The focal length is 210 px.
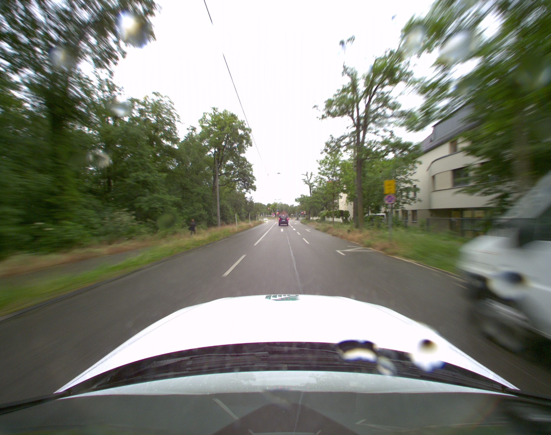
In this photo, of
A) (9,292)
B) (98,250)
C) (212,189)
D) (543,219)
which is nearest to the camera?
(543,219)

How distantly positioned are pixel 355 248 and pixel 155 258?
9066mm

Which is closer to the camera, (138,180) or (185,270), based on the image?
(185,270)

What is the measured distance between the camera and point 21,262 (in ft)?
24.1

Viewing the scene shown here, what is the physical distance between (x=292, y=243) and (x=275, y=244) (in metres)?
1.09

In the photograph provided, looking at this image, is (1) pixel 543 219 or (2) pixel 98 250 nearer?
(1) pixel 543 219

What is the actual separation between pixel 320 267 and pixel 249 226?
1026 inches

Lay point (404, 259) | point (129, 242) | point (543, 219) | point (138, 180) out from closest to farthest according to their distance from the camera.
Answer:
point (543, 219)
point (404, 259)
point (129, 242)
point (138, 180)

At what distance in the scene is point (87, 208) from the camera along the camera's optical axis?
16.2 metres

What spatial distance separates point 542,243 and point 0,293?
8.70 metres

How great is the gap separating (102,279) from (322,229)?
18.4m

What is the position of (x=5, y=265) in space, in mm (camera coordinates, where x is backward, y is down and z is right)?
(-7250, 1705, -9637)

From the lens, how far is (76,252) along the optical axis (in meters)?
9.48

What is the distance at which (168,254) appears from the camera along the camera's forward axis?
915 cm

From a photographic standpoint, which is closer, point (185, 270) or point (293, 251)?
point (185, 270)

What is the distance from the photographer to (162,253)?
9.14 meters

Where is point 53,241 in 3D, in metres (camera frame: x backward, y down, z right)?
(-10.15, 1.25, -11.11)

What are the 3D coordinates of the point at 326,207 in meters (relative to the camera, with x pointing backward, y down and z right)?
(-58.45, -2.54, 13.38)

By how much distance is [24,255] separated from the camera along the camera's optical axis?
9175 millimetres

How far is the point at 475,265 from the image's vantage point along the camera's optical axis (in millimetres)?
2734

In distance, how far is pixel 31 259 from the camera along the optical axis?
312 inches

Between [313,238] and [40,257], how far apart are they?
1376 centimetres

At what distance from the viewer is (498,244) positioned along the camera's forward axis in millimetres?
2377
